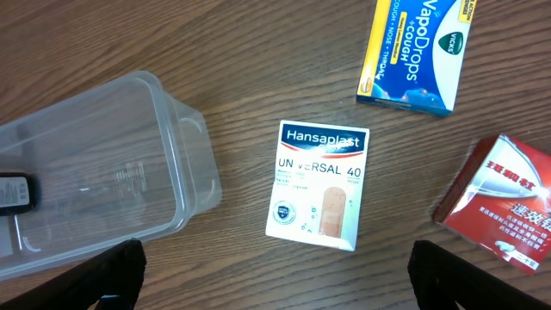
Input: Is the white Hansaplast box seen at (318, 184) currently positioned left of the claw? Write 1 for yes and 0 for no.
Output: 0
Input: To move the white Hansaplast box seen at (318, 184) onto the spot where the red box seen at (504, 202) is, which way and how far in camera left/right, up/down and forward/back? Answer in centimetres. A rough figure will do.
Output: right by 14 centimetres, down by 1 centimetre and back by 3 centimetres
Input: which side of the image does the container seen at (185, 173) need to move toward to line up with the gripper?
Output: right
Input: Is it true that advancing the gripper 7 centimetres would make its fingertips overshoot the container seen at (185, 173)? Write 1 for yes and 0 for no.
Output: 0
